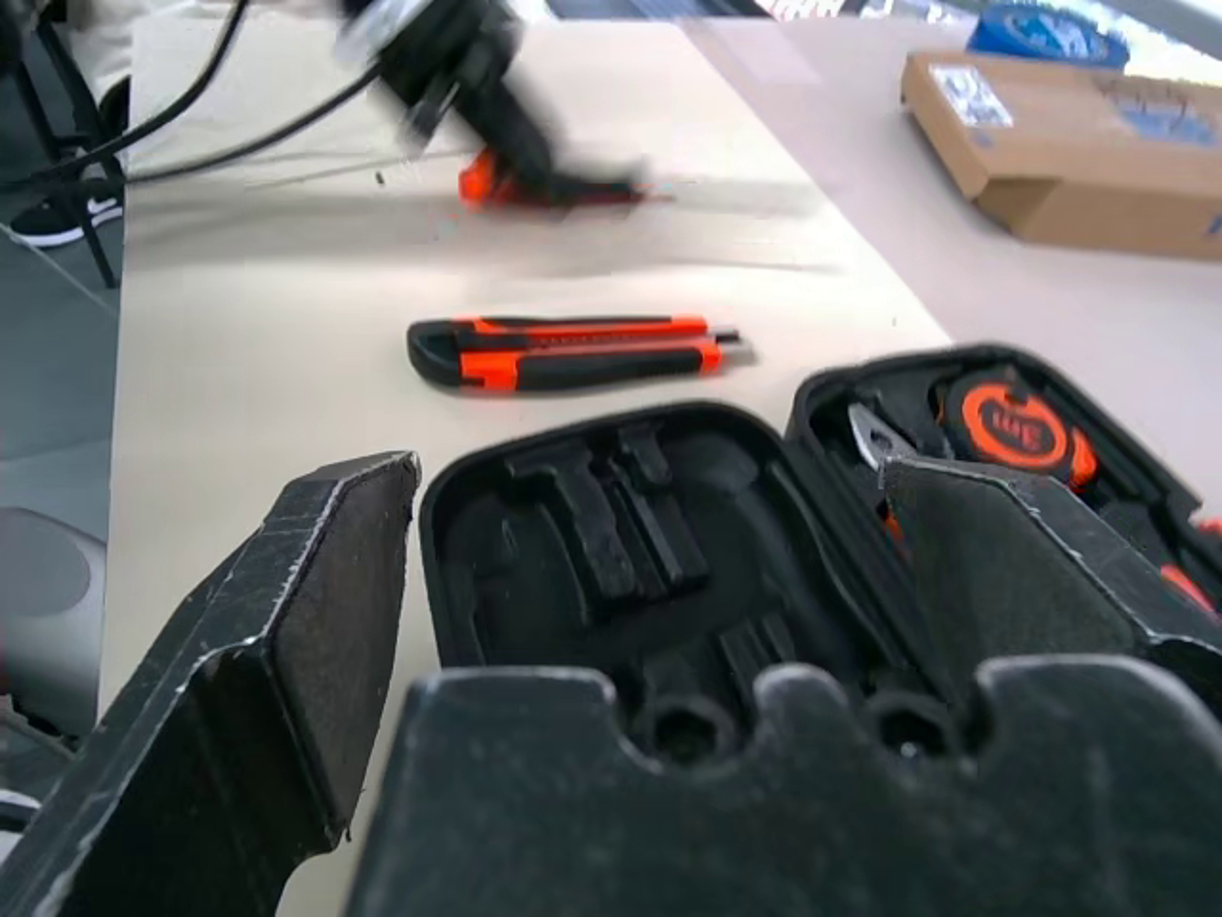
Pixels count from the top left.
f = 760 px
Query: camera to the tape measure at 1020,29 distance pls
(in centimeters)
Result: Approx. 52.8 centimeters
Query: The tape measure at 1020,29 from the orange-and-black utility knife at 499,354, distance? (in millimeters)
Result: Approx. 471 millimeters
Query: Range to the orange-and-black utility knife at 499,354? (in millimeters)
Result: Approx. 323 millimeters
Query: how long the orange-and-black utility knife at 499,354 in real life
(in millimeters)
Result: Approx. 145 millimeters
